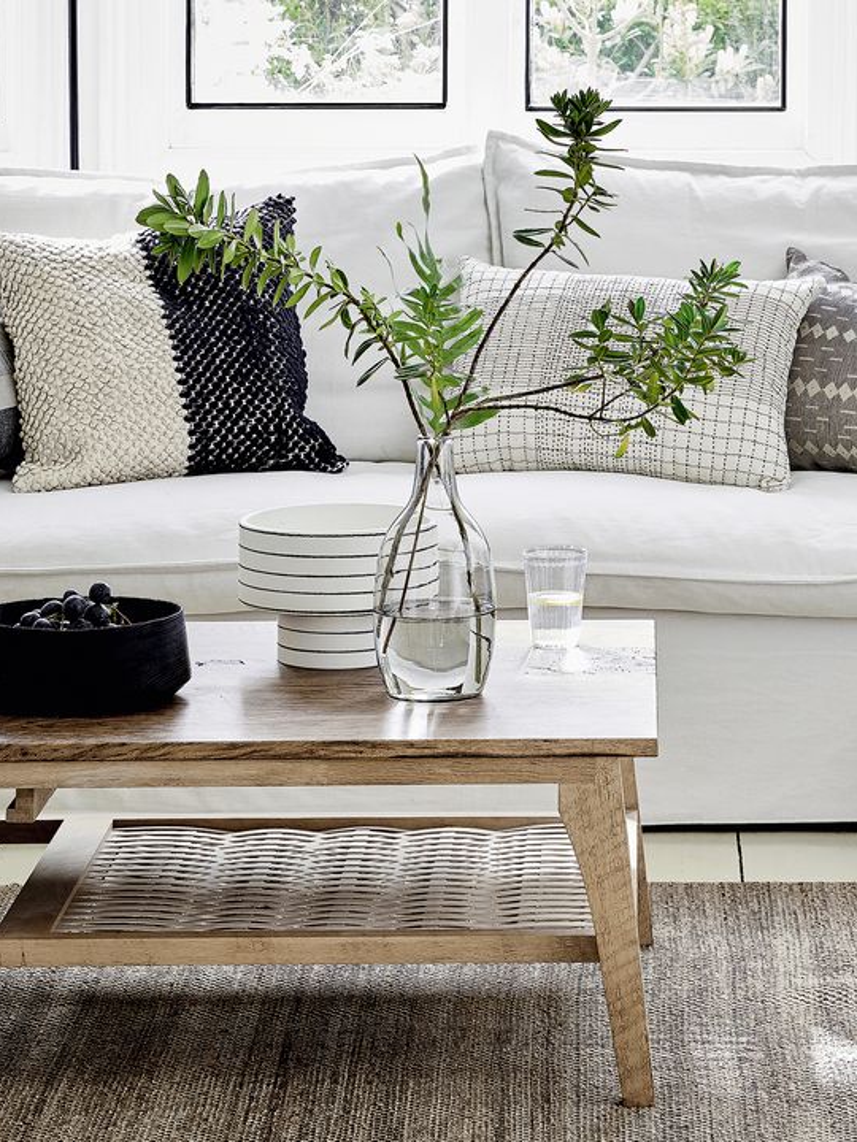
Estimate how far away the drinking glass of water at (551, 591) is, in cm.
248.6
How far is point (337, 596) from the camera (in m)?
2.438
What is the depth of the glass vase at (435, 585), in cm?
228.9
